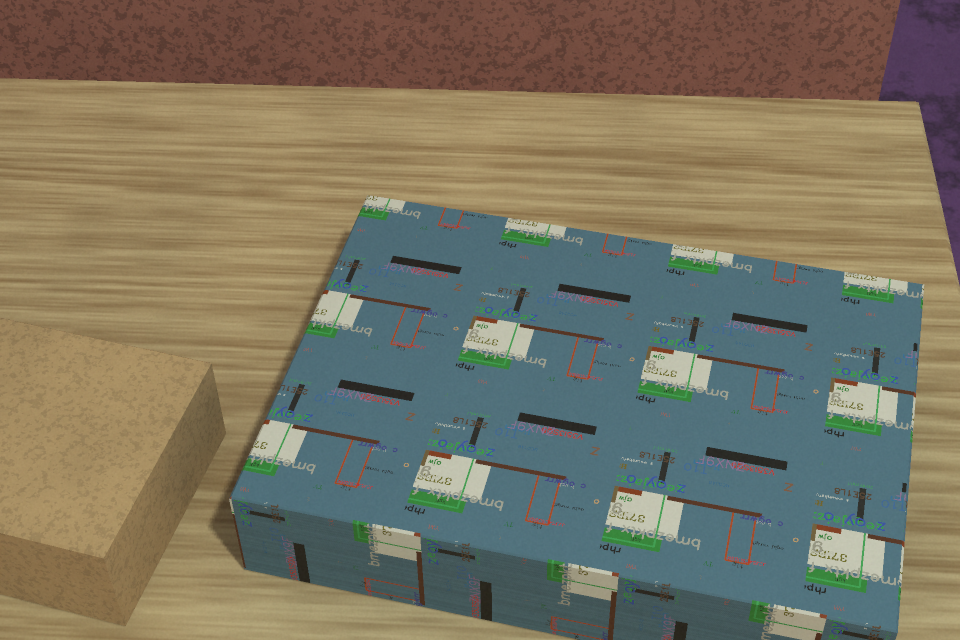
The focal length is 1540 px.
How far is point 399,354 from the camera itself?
20.75 inches

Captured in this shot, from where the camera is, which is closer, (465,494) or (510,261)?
(465,494)

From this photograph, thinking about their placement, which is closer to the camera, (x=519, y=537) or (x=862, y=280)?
(x=519, y=537)

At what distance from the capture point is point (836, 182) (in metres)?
0.65

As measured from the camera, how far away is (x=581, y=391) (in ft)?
1.69

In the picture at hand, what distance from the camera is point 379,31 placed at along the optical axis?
81.1 cm

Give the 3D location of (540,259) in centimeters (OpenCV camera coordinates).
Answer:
(2.2, -2.2, 55.9)

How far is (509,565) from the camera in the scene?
1.555 ft

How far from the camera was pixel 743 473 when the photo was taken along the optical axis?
48.9 centimetres

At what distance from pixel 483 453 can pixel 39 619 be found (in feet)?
0.51

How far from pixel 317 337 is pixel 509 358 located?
0.07 meters

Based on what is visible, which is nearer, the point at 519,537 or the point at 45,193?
the point at 519,537

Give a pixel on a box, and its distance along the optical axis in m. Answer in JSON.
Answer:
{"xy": [592, 434], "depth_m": 0.501}

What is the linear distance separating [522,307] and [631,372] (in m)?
0.05

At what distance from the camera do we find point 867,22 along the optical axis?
78.9cm

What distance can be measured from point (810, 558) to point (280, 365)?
21.6 centimetres

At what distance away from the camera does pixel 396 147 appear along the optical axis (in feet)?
2.19

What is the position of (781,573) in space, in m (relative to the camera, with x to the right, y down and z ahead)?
(0.091, 0.076, 0.463)
